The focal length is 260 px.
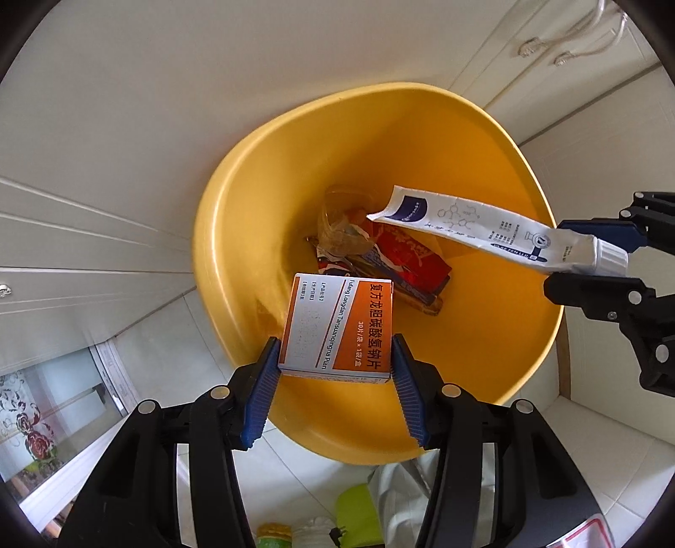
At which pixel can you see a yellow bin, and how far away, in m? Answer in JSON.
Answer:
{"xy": [236, 236], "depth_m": 0.141}

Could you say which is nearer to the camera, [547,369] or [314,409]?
[314,409]

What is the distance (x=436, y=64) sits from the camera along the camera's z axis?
0.116m

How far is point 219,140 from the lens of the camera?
122mm

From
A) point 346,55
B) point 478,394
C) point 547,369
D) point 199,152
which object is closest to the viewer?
point 346,55

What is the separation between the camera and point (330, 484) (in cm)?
61.5

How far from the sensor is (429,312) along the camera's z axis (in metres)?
0.288

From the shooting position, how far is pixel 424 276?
0.906 feet

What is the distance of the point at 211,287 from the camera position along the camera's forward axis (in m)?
0.114

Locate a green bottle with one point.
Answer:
(359, 510)

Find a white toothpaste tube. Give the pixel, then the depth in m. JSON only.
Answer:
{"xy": [477, 228], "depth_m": 0.135}

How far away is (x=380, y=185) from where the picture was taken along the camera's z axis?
0.879 ft

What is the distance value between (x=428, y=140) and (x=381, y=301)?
147 millimetres

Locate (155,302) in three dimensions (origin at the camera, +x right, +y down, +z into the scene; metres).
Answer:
(-0.389, 0.053, 0.457)

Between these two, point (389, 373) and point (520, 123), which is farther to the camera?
point (520, 123)

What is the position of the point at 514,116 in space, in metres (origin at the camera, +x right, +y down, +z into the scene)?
(0.264, -0.239, 0.264)

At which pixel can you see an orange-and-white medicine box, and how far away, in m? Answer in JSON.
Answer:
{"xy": [338, 333], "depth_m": 0.112}

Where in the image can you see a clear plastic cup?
(338, 224)

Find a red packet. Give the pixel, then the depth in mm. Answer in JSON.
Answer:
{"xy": [409, 257], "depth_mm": 277}

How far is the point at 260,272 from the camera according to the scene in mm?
186

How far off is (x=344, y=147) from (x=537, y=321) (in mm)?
197

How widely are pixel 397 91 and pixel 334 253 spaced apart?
0.586ft

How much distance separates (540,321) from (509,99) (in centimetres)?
24.4
